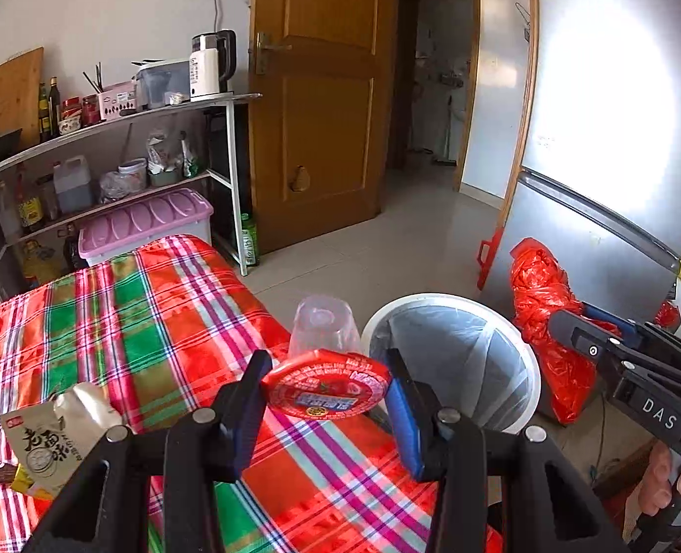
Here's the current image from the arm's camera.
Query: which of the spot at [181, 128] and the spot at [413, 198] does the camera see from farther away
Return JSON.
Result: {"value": "spot at [413, 198]"}
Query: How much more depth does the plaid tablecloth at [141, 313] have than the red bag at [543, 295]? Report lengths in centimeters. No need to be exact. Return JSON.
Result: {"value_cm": 14}
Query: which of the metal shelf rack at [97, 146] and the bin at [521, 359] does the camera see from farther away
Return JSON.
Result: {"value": "metal shelf rack"}
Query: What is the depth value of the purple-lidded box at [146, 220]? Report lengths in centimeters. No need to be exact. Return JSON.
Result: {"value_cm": 94}
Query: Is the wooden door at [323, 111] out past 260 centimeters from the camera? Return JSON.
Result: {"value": false}
